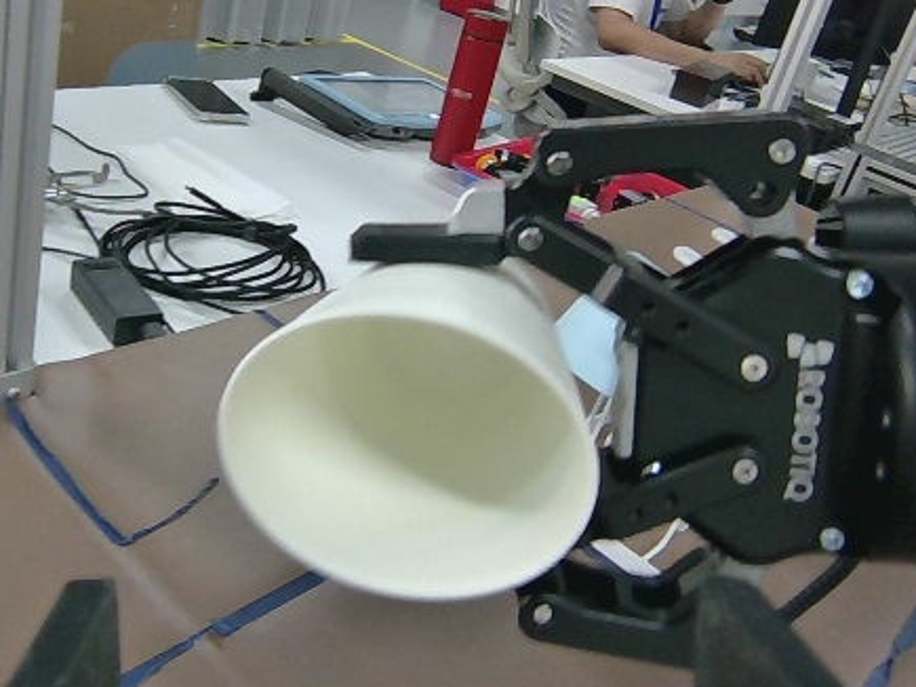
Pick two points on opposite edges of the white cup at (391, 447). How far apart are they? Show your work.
Actual size ≈ 8.3 cm
Endpoints: (243, 504), (572, 379)
Size in the image = √((572 - 243)² + (504 - 379)²) = 352 px
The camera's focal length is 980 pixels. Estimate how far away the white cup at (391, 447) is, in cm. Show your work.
Depth = focal length · actual size / size in the image = 980 · 8.3 / 352 = 23.1 cm
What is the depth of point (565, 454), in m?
0.225
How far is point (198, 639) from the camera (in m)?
0.480
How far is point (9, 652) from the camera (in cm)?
44.9
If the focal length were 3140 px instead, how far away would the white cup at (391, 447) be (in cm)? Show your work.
Depth = focal length · actual size / size in the image = 3140 · 8.3 / 352 = 74.0 cm
